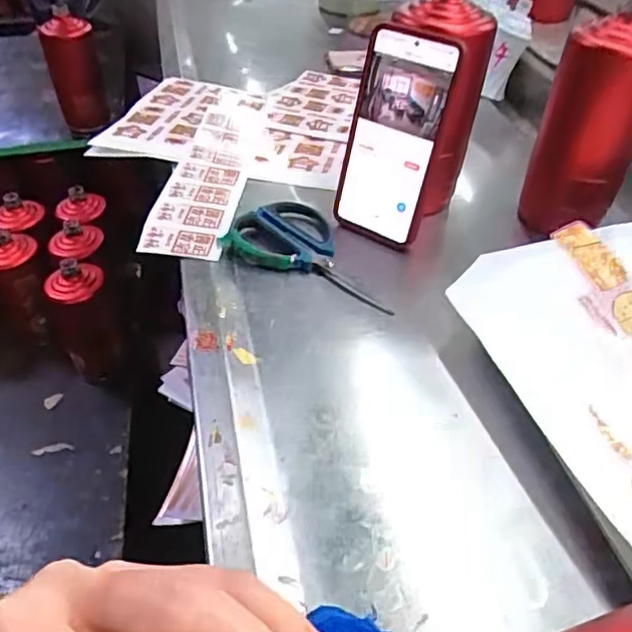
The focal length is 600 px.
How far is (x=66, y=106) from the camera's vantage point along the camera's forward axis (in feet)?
3.523

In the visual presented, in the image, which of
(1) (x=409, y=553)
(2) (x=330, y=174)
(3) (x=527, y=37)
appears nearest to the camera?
(1) (x=409, y=553)

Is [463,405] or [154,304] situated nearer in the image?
[463,405]

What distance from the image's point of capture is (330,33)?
107.6cm

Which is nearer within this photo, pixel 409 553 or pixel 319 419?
pixel 409 553

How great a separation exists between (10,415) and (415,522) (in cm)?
72.6

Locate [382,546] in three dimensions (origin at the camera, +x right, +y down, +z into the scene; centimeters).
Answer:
(3.6, 12.4, 32.3)

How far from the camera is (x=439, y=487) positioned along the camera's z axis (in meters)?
0.351

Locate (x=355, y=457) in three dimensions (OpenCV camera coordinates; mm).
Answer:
(24, 86, 365)

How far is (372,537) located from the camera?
0.327 m

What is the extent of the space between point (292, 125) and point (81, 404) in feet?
1.631

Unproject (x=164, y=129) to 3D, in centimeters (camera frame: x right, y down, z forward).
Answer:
(-16.7, -20.5, 66.3)

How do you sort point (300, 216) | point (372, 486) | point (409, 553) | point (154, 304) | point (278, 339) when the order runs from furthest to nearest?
point (154, 304) → point (300, 216) → point (278, 339) → point (372, 486) → point (409, 553)

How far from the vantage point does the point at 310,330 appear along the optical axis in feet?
1.471

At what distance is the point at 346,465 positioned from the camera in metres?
0.361

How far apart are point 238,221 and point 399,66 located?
0.616 ft

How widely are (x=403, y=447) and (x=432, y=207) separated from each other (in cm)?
27.1

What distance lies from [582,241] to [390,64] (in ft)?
0.680

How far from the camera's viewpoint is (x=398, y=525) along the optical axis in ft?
1.090

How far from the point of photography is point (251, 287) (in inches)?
18.98

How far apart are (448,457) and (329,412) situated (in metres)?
0.079

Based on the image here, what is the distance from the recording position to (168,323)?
1.121 metres

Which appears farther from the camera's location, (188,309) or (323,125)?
(323,125)
